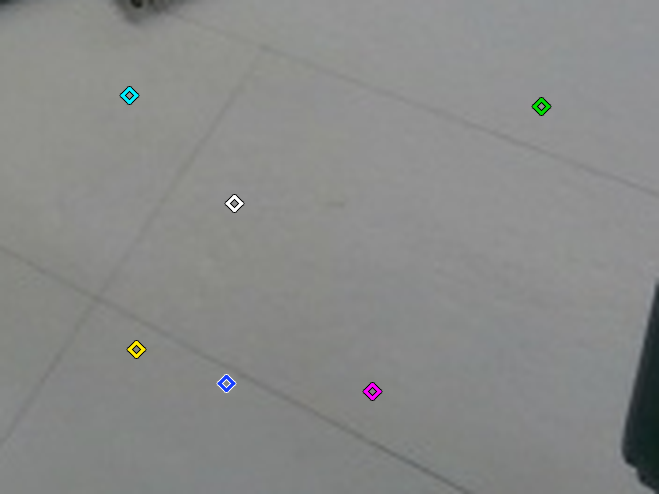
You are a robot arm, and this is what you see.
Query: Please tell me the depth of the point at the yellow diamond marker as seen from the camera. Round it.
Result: 20cm
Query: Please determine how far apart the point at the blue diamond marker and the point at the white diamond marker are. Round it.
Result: 5cm
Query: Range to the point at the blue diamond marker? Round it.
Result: 20cm
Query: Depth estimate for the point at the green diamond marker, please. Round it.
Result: 24cm
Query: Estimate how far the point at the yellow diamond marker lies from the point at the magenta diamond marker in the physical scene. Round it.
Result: 6cm
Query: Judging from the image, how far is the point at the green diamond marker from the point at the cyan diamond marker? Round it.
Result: 11cm
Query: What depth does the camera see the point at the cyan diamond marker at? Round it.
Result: 23cm
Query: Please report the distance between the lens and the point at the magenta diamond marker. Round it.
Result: 20cm
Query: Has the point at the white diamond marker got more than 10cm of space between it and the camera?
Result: yes
